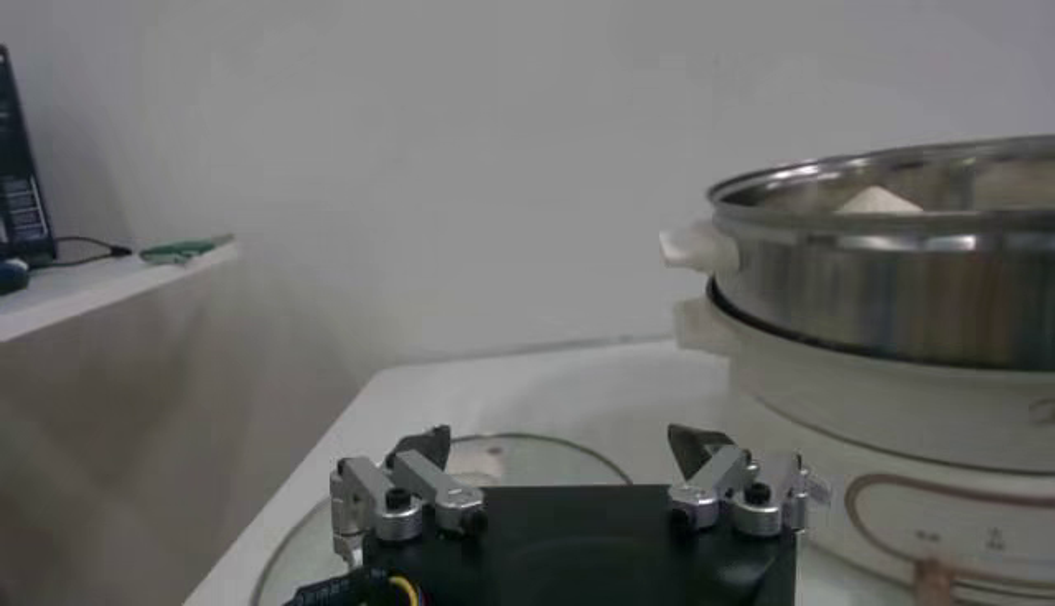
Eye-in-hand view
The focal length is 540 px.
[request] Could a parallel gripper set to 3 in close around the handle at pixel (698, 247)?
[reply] Yes.
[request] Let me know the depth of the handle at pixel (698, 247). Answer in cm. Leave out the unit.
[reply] 33.8
